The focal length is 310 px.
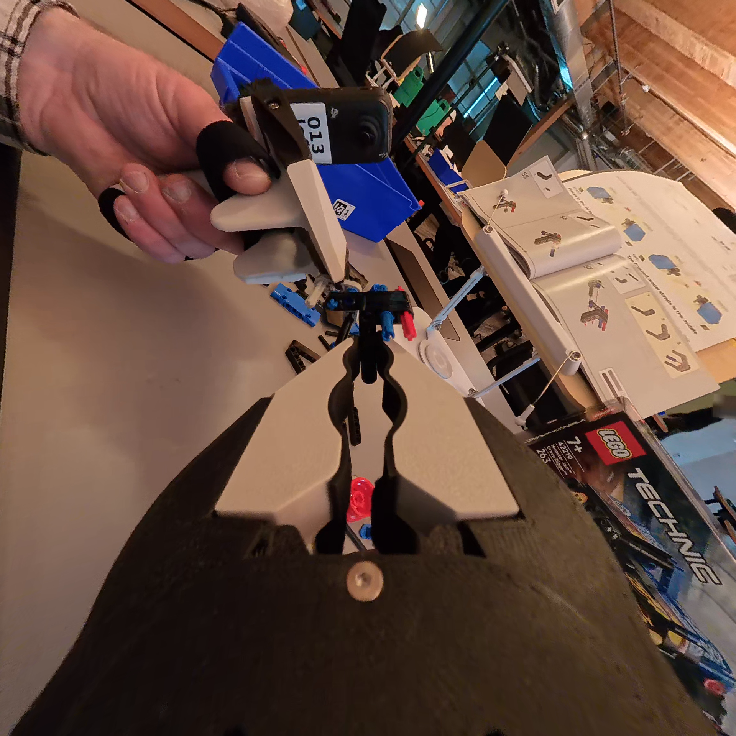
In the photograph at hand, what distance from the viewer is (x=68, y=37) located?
0.15 meters

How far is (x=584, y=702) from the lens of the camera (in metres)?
0.04

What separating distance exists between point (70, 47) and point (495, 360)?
1.54m

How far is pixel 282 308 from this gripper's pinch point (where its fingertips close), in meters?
0.20

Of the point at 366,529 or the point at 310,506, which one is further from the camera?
the point at 366,529

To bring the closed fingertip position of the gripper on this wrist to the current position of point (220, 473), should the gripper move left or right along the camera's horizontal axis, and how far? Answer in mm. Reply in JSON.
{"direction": "left", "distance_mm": 34}

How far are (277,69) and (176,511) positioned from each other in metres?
0.63

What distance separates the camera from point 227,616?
4.5 cm

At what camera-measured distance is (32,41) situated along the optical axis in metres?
0.15

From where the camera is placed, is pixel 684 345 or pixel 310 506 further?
pixel 684 345

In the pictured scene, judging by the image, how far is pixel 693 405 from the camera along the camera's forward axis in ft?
8.02

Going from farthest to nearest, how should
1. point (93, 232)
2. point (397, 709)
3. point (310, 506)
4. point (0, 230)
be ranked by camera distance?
point (93, 232), point (0, 230), point (310, 506), point (397, 709)

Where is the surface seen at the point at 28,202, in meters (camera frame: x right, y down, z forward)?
(-0.233, -0.114, 0.213)

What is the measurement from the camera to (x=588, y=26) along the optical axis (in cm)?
461.0

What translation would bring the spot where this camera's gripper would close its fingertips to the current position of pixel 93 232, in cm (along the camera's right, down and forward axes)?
(-20.7, -8.8, 8.0)

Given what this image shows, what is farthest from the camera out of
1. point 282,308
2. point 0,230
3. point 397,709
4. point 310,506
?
point 282,308

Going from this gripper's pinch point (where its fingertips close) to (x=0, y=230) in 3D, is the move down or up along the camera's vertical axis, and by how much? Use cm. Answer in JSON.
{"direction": "up", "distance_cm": 6.5}

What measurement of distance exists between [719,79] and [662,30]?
93.6cm

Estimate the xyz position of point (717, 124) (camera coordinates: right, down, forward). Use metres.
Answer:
(4.371, -3.046, 3.867)

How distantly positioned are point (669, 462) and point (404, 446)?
0.943ft

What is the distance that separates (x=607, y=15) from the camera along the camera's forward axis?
4.38m

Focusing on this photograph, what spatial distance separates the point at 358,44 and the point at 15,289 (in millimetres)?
2800

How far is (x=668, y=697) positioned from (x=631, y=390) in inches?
14.49

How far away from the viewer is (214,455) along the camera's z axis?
0.07 m

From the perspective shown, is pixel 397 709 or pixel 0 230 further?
pixel 0 230

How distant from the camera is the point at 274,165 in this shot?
6.44 inches

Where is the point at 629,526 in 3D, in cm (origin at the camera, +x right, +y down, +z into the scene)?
(21.4, 12.9, 25.3)
